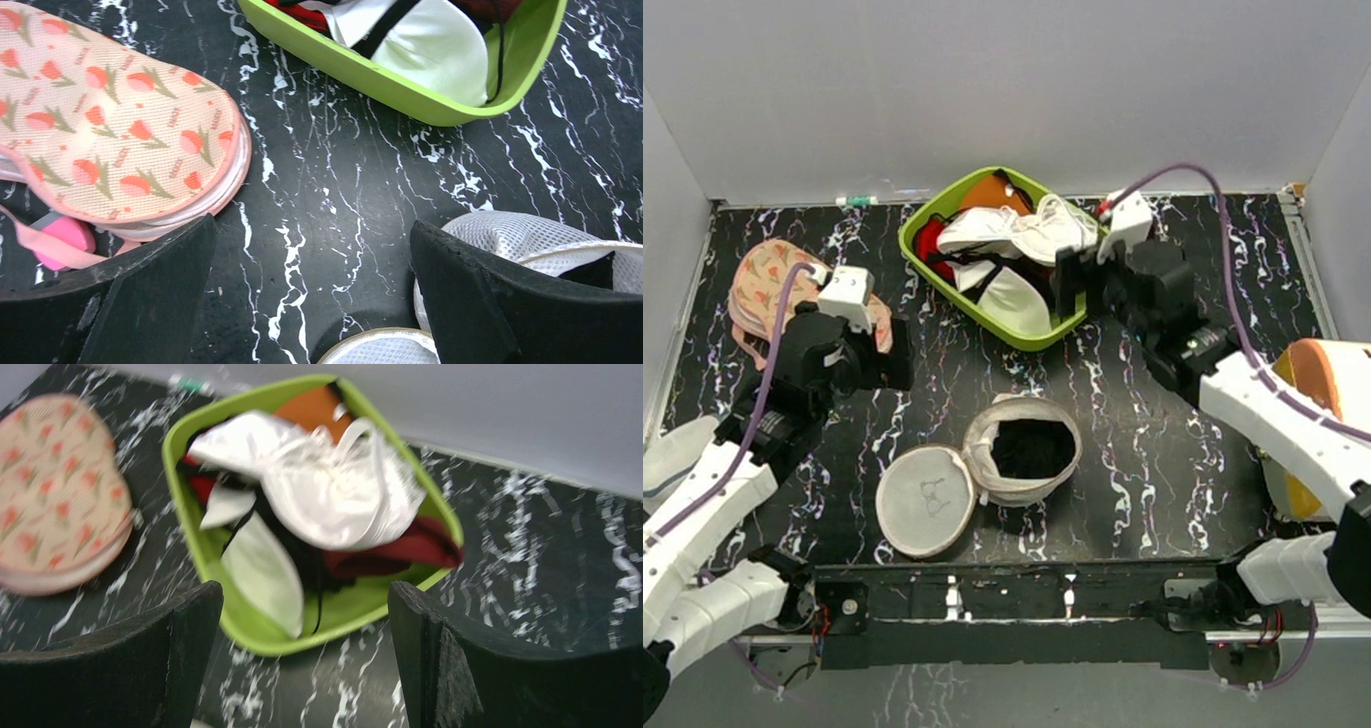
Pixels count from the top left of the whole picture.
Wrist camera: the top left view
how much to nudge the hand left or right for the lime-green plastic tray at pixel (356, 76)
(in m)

0.044m to the right

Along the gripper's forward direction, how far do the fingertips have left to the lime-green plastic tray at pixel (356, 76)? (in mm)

229mm

